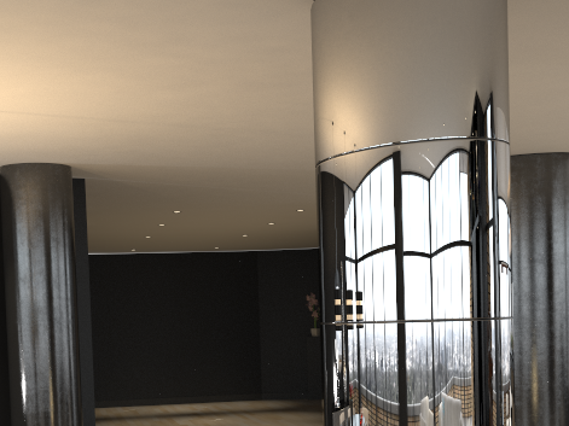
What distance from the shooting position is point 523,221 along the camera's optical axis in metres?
8.63

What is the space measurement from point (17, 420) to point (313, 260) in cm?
1178

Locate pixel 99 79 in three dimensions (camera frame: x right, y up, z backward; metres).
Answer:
(-0.93, 0.66, -5.50)

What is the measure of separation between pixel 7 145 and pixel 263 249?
474 inches

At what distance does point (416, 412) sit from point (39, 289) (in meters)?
5.05

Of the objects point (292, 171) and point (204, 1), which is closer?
point (204, 1)

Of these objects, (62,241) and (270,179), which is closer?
(62,241)

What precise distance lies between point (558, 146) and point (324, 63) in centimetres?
477

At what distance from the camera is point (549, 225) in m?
8.58

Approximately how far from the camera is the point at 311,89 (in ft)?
19.5

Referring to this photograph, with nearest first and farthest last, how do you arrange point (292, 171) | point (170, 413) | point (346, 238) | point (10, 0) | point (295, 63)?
point (346, 238) → point (10, 0) → point (295, 63) → point (292, 171) → point (170, 413)

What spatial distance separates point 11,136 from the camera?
7.02 meters

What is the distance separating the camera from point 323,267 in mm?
3982

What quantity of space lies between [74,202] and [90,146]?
1.59 m

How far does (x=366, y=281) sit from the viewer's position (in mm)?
3703

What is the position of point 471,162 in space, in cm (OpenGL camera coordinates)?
(61, 16, -358)

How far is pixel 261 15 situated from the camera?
14.7ft

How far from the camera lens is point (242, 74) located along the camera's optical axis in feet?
18.1

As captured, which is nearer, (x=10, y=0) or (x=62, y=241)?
(x=10, y=0)

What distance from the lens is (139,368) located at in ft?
61.9

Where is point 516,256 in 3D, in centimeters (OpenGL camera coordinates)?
(185, -35, -862)

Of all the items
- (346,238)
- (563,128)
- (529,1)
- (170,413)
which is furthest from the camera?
(170,413)

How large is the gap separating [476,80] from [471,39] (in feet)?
0.43
